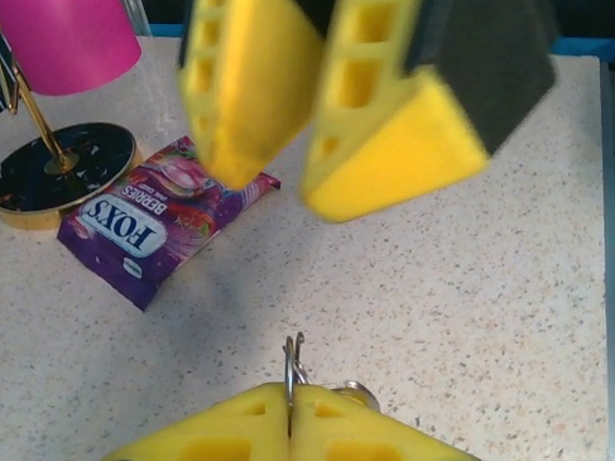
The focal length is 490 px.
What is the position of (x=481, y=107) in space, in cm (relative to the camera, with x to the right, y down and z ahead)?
(3.5, -2.4, 10.0)

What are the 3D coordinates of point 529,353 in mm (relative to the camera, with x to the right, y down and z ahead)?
(137, 76, 309)

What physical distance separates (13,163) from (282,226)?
305mm

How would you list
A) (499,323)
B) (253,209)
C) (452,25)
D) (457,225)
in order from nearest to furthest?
(452,25), (499,323), (457,225), (253,209)

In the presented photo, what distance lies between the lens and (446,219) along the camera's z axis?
1.316 ft

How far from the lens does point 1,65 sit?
379 millimetres

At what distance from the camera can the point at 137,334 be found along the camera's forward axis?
1.151ft

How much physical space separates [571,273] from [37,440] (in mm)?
372

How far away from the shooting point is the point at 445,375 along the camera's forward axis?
30.4 cm

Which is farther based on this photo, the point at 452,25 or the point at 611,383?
the point at 611,383

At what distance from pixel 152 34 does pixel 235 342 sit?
668 millimetres

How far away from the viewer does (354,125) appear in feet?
0.319

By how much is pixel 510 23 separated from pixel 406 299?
0.878ft

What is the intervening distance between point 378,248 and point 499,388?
13.5 cm

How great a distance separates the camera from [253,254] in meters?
0.397

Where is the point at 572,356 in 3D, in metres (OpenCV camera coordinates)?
(0.161, 0.077, 0.304)

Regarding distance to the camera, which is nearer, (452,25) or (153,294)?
(452,25)

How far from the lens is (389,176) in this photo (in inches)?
4.08

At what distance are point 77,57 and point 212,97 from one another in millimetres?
232

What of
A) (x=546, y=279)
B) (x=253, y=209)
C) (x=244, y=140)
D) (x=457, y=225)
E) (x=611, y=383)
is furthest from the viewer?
(x=253, y=209)

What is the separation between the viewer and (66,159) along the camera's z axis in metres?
0.492

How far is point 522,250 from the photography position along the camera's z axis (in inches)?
14.50

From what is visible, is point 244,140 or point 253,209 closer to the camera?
point 244,140
